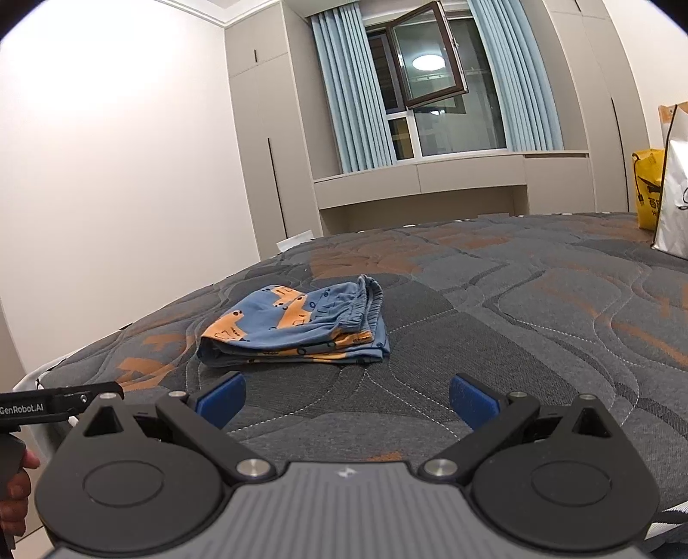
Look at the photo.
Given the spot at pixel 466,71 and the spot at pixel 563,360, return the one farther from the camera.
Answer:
the spot at pixel 466,71
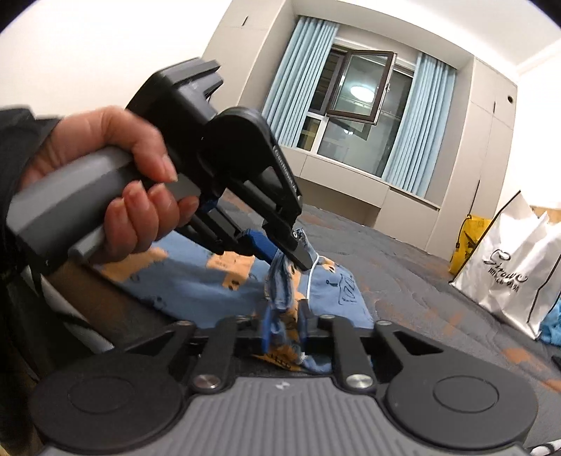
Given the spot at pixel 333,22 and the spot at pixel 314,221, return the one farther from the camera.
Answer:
the spot at pixel 333,22
